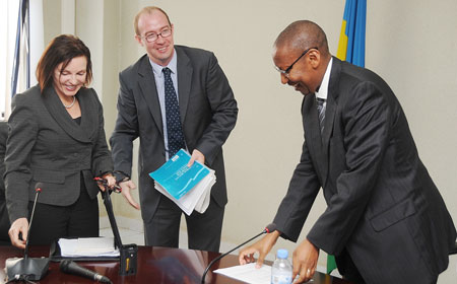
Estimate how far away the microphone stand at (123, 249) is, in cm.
189.2
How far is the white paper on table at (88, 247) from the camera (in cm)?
212.9
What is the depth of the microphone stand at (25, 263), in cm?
180.9
